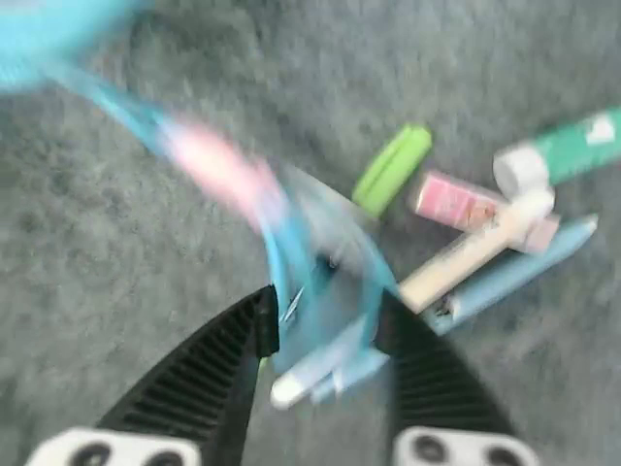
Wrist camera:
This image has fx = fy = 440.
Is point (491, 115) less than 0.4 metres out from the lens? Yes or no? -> yes
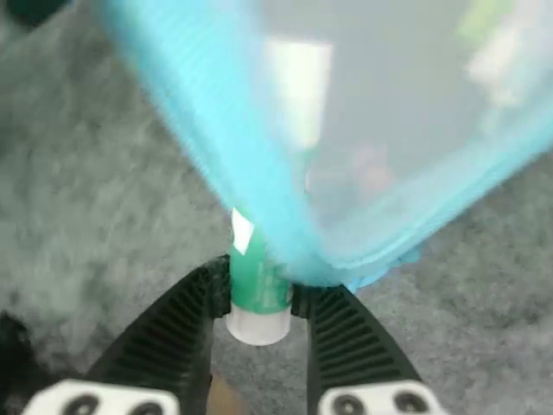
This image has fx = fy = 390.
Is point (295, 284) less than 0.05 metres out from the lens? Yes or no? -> no
